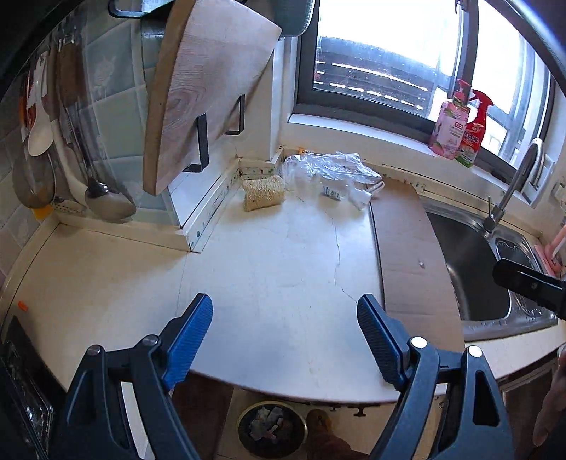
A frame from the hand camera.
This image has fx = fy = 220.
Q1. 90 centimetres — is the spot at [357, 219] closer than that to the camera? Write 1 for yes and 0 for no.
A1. 1

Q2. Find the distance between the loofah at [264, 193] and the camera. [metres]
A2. 0.420 metres

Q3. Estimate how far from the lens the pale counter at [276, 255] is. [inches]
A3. 14.2 inches

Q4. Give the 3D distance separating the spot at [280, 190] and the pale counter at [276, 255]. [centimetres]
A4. 14.7 centimetres

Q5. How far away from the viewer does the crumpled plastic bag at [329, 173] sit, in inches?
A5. 17.4 inches

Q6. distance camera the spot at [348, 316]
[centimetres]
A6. 28.9 centimetres

